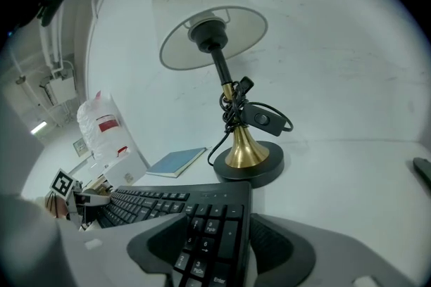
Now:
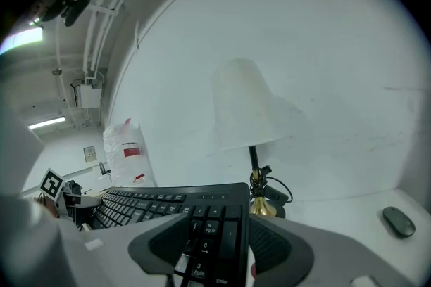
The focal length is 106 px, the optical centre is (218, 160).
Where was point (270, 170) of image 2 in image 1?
[251, 84]
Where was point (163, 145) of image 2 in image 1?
[134, 105]
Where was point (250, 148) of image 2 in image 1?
[213, 54]
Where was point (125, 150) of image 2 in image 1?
[101, 125]
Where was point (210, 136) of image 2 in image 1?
[175, 72]
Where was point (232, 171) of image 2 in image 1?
[207, 110]
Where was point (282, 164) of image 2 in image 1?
[271, 86]
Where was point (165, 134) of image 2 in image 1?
[133, 92]
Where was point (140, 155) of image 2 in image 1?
[118, 127]
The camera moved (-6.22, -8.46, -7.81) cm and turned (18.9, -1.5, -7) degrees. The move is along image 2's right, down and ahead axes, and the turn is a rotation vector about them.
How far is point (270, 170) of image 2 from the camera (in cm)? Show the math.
Match in image 1: (251, 84)
Lens distortion: too large to triangulate
Estimated depth: about 24.7 cm
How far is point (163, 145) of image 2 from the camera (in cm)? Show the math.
Match in image 1: (134, 105)
Lens distortion: too large to triangulate
Estimated depth: about 59.3 cm
